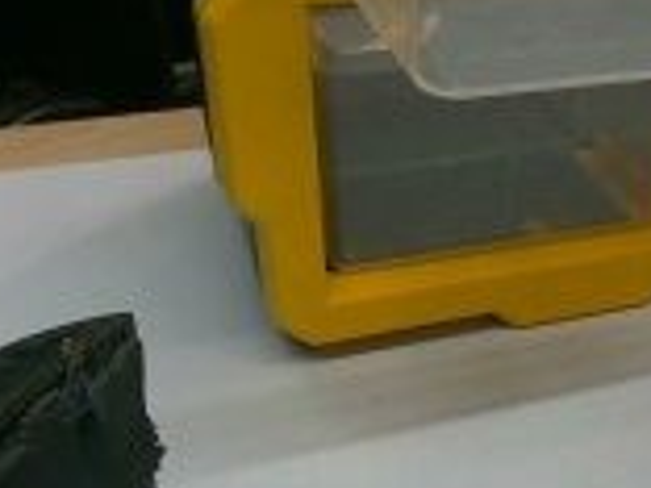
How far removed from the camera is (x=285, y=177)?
0.818 ft

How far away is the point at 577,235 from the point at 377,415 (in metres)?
0.091

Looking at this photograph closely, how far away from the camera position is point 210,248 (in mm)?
350

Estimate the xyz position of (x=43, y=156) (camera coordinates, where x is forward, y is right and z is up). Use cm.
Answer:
(45.9, -12.6, 3.9)

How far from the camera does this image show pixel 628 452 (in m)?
0.241

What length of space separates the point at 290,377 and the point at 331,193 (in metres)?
0.059

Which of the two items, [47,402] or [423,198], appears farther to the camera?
[423,198]

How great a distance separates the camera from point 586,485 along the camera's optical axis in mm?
231

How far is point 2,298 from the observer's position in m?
0.328

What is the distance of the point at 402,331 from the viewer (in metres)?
0.297

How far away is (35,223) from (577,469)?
0.760 ft

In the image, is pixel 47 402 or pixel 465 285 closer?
pixel 47 402

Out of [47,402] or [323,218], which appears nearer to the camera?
[47,402]

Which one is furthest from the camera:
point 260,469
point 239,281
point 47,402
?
point 239,281

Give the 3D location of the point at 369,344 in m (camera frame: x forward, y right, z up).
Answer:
(0.292, 0.015, -0.032)

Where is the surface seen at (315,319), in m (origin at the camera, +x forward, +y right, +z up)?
(0.273, -0.002, -0.023)

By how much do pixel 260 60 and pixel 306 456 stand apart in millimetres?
105

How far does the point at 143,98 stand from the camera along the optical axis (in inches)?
72.35

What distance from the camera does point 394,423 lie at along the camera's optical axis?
0.851ft

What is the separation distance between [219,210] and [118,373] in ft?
0.949

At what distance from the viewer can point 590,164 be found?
282mm

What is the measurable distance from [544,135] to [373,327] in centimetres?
7.9

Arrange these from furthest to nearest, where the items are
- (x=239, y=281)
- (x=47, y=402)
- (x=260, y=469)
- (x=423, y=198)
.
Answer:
(x=239, y=281) > (x=423, y=198) > (x=260, y=469) > (x=47, y=402)
